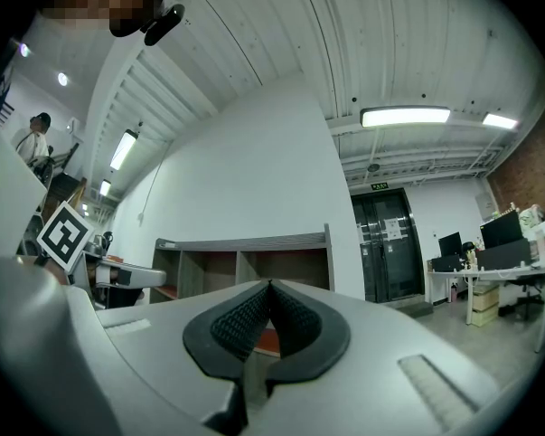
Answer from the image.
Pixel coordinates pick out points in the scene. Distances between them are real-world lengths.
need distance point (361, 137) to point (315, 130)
169.1 cm.
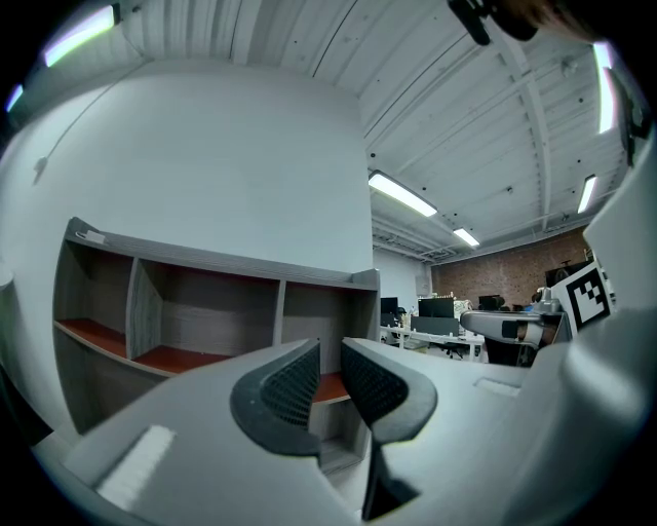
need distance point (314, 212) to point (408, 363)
50.6 cm.
